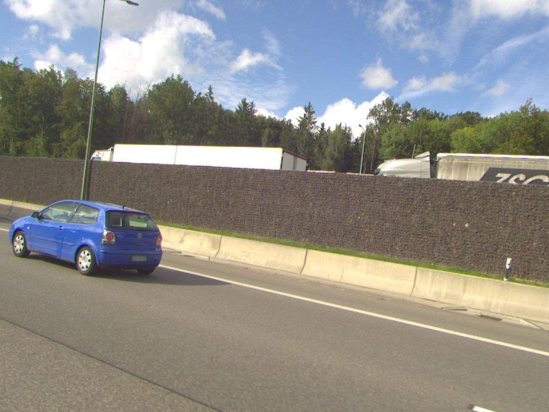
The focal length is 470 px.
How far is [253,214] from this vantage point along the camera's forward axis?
2044cm

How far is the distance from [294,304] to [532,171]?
41.8 feet

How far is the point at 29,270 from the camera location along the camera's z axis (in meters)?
9.15

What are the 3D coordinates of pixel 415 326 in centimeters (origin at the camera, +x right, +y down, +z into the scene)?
(259, 211, 826)

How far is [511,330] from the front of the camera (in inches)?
356

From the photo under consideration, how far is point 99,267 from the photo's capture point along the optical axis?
914 centimetres

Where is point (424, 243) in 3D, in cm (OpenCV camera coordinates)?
(527, 127, 1598)

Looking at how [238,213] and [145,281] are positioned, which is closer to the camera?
[145,281]

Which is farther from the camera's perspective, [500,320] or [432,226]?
[432,226]

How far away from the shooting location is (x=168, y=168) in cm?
2375

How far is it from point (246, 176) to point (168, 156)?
9.70m

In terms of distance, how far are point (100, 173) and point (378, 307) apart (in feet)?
69.3

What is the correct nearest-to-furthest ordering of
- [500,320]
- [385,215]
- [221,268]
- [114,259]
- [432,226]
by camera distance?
1. [114,259]
2. [500,320]
3. [221,268]
4. [432,226]
5. [385,215]

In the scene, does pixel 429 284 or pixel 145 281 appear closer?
pixel 145 281

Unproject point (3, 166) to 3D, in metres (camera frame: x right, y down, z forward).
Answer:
(-18.34, -2.54, 33.16)

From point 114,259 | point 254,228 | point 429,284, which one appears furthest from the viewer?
point 254,228

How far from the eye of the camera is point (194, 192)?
22589mm

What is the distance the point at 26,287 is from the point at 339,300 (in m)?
6.02

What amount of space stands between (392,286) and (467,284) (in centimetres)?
197

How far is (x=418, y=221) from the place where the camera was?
1616 centimetres

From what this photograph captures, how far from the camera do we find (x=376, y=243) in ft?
56.0

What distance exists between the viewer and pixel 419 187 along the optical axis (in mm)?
16255

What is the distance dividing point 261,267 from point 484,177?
32.0 feet
